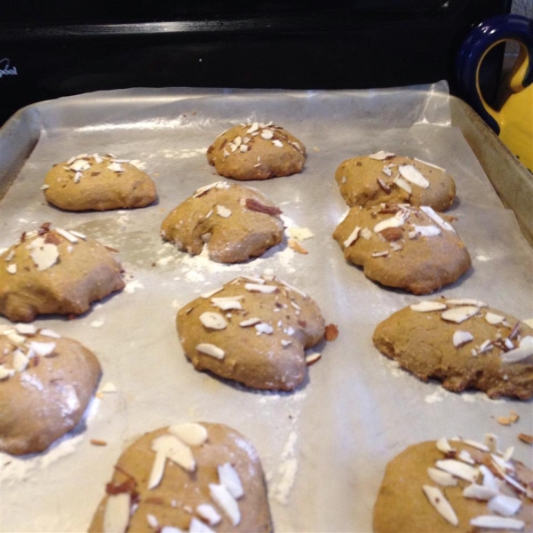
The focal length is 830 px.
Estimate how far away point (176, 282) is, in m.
0.426
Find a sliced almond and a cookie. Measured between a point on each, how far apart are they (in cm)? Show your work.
Sliced almond: at (457, 469), depth ≈ 30.6 cm
Cookie: at (186, 484), depth ≈ 30.3 cm
Difference across the image ≈ 10.0 cm
Depth difference = 30.6 − 30.3 = 0.3 cm
Distance = √(difference across the image² + depth difference²) = √(10.0² + 0.3²) = 10.0 cm
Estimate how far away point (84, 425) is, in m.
0.345
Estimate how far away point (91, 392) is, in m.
0.357
